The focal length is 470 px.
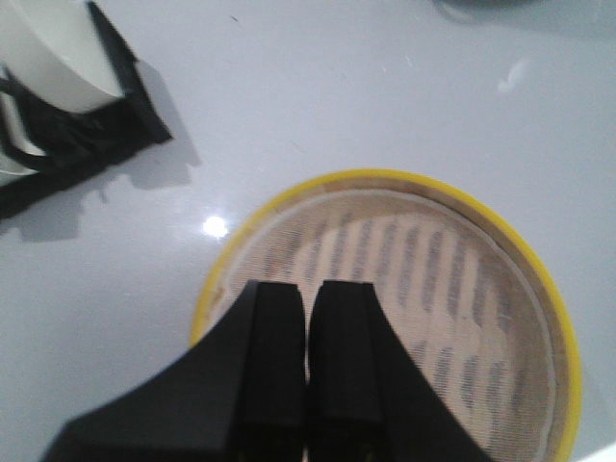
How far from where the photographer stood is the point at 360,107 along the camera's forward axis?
465mm

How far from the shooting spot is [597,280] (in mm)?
379

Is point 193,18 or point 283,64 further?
point 193,18

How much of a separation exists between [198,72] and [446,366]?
0.380m

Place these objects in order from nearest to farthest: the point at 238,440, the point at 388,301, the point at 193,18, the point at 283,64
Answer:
the point at 238,440 → the point at 388,301 → the point at 283,64 → the point at 193,18

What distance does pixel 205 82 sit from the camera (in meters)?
0.499

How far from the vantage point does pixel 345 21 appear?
0.502 m

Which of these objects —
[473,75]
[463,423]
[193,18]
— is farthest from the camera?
[193,18]

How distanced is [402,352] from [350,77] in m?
0.421

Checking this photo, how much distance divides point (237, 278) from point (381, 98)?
0.256 metres

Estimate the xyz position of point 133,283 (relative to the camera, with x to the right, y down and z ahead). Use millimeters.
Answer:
(-160, 67, 431)

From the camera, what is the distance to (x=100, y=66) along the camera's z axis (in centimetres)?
41.6

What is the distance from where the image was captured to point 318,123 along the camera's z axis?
0.465 meters

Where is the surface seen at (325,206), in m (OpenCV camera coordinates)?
(0.011, -0.002, 0.315)

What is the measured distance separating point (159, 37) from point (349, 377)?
0.526 metres

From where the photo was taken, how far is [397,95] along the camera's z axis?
18.27 inches

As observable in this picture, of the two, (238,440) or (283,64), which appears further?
(283,64)

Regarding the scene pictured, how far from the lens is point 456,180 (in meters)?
0.426

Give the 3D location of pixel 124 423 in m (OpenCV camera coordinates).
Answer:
(-0.026, 0.030, 0.066)

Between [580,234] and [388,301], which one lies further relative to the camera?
[580,234]

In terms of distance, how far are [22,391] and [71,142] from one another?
0.228 meters

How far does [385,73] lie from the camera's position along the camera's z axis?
18.68 inches

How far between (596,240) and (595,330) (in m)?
0.074
